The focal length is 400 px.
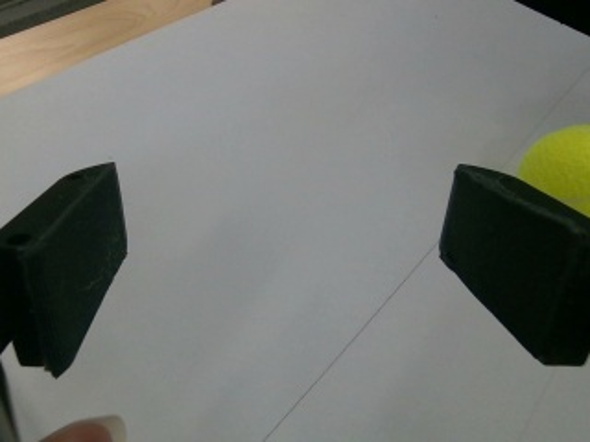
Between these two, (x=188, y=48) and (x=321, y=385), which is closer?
(x=321, y=385)

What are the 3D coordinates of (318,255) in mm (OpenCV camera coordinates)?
(14, 21, 253)

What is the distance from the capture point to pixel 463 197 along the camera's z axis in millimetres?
97

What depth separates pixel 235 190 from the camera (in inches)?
10.54

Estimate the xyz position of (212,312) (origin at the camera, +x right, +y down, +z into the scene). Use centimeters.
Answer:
(-4.6, 5.1, 22.0)

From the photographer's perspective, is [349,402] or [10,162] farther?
[10,162]

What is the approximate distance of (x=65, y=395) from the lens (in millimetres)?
183

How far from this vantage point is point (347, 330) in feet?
0.753

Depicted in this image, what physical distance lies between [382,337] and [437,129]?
18.9 centimetres

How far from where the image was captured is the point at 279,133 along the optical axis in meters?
0.304

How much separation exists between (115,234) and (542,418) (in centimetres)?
24.2

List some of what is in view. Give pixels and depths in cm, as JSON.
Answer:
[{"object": "ball", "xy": [587, 170], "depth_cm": 25.7}]

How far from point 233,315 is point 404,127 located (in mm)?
209

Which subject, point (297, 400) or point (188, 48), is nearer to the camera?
point (297, 400)

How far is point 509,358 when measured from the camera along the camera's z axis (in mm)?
240

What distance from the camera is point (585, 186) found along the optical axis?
0.258 m

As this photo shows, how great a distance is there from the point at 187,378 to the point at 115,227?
0.134 meters

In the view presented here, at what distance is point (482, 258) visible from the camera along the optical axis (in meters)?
0.093
